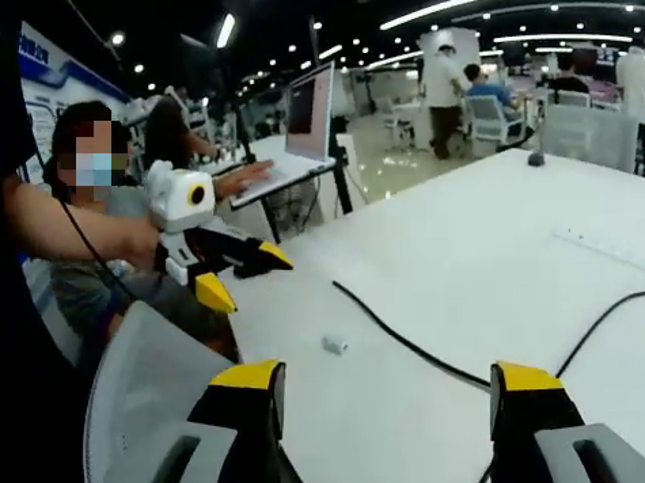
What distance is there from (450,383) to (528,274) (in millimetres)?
236

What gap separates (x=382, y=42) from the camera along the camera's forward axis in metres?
4.604

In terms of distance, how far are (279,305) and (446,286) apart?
0.901 feet

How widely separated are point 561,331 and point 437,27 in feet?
20.077

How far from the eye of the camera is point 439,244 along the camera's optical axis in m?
0.518

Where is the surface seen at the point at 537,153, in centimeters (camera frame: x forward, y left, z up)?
(75.9, -73.3, 30.5)

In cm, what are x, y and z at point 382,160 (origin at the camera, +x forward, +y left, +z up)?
(400.6, -85.2, 118.0)

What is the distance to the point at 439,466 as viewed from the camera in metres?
0.188

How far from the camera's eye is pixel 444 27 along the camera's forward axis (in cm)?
410.2

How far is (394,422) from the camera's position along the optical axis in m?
0.248

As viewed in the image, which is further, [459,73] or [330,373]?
[459,73]

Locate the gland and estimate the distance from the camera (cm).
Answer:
[334,343], 36.9 cm

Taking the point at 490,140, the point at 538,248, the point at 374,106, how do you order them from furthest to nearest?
the point at 374,106 → the point at 490,140 → the point at 538,248

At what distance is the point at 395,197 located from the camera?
78.1 cm

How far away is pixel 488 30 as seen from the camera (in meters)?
4.015

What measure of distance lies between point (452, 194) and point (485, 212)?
14.6 centimetres

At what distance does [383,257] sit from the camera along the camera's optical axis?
53.1 cm

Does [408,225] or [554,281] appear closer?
[554,281]
